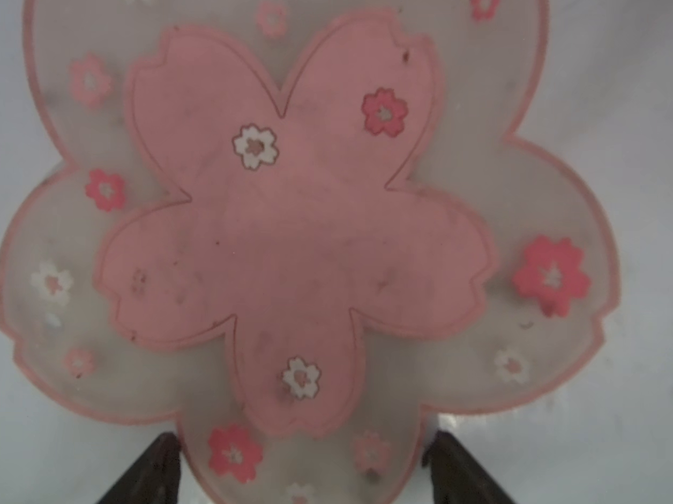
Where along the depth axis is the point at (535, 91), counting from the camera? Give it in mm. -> 91 mm
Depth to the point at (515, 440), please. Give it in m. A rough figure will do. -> 0.10 m
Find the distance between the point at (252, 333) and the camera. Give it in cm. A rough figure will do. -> 9 cm
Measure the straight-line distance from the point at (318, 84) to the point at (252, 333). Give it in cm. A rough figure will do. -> 6 cm
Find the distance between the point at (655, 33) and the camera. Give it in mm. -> 91 mm
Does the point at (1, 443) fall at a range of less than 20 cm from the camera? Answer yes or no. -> yes
